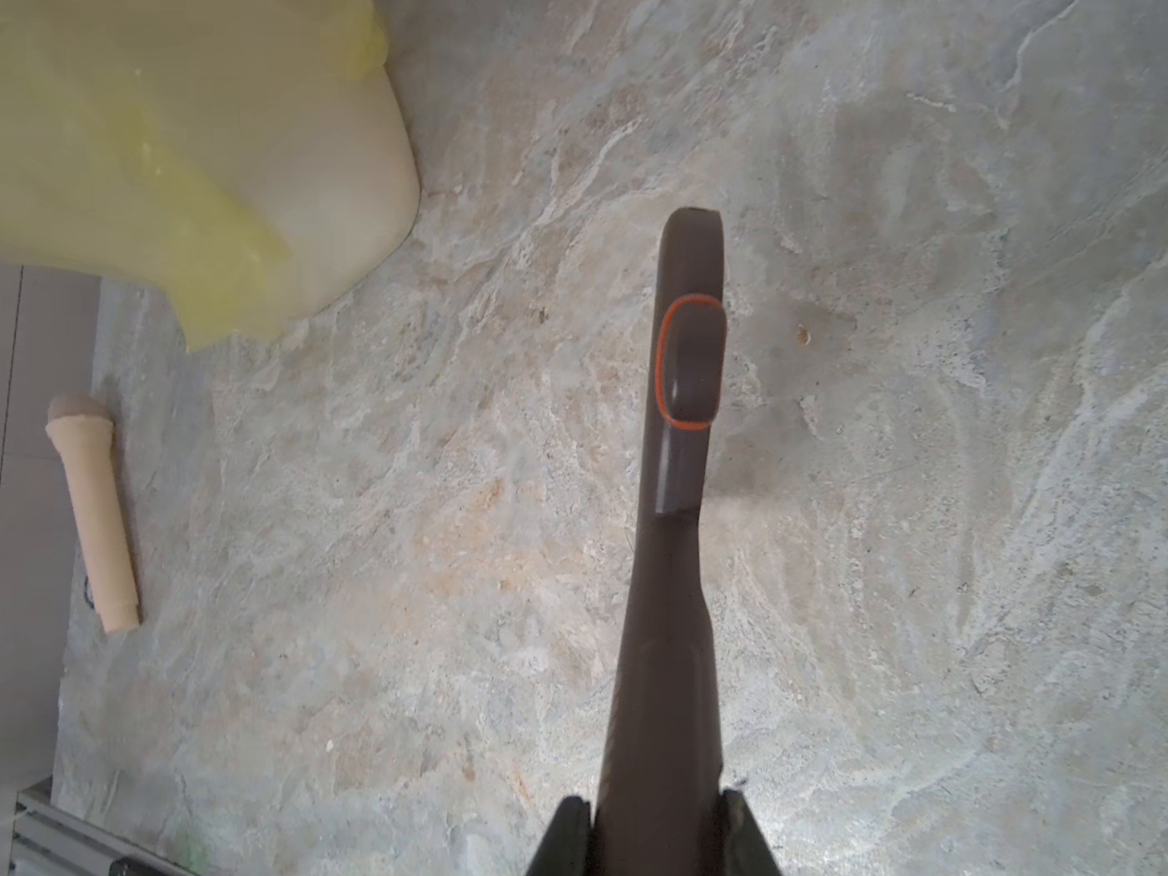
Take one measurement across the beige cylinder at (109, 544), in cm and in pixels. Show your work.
True size ≈ 24.1 cm
Opposite edges: (71, 394), (132, 630)
Apparent size = √((132 − 71)² + (630 − 394)²) = 244 px
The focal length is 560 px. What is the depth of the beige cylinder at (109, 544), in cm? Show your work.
Depth = focal length × true size / apparent size = 560 × 24.1 / 244 = 55.3 cm
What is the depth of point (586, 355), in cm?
37.0
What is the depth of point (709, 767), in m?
0.090
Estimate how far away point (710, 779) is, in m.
0.089
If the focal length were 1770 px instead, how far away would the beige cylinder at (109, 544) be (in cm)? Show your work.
Depth = focal length × true size / apparent size = 1770 × 24.1 / 244 = 174.8 cm
